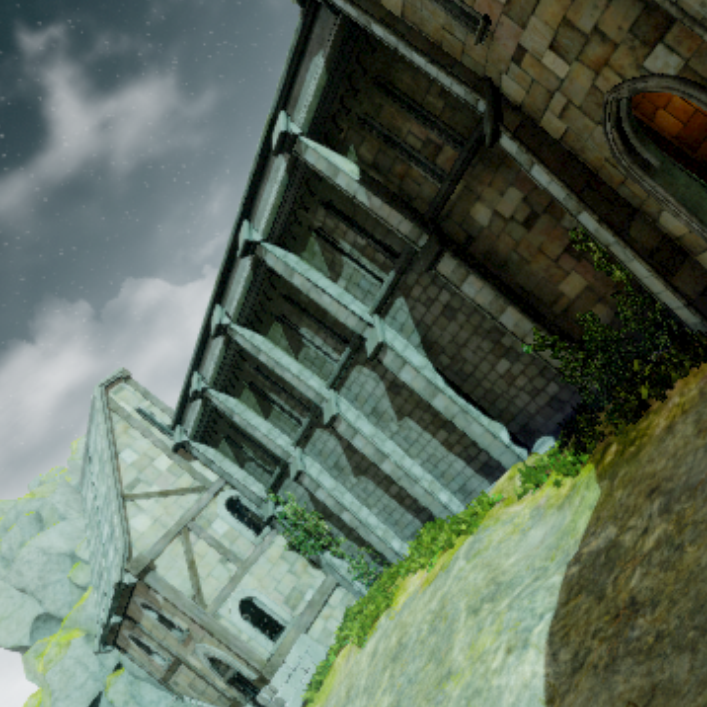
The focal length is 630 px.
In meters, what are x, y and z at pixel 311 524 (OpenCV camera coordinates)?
(-1.37, 6.25, 24.63)

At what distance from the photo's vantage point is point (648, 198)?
9.56m

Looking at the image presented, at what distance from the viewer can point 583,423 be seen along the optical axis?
13565 mm

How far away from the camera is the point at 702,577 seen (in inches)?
250

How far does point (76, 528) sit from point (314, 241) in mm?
29759

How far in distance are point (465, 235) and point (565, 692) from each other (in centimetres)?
963

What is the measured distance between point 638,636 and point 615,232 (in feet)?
20.4

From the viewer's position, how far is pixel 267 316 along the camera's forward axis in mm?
19870

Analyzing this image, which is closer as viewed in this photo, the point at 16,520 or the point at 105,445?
the point at 105,445

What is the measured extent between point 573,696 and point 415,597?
9.58 m

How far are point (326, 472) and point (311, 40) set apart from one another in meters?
14.1

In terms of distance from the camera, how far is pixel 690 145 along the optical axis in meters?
14.1

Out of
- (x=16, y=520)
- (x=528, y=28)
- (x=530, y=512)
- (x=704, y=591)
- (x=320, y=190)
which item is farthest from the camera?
(x=16, y=520)

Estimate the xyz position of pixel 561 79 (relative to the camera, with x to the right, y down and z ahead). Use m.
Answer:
(3.18, -4.19, 8.98)

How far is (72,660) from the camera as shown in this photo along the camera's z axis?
34958 millimetres

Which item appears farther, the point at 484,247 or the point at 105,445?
the point at 105,445

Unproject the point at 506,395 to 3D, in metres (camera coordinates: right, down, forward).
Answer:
(4.00, 1.06, 15.96)

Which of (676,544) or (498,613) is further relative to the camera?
(498,613)

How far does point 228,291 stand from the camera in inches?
787

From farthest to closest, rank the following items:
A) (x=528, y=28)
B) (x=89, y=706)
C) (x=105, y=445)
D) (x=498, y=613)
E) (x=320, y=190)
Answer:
(x=89, y=706)
(x=105, y=445)
(x=320, y=190)
(x=498, y=613)
(x=528, y=28)

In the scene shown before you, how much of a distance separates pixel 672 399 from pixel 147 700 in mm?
32351

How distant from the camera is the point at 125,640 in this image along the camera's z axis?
28.7 meters

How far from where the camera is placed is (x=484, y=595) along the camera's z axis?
1149cm
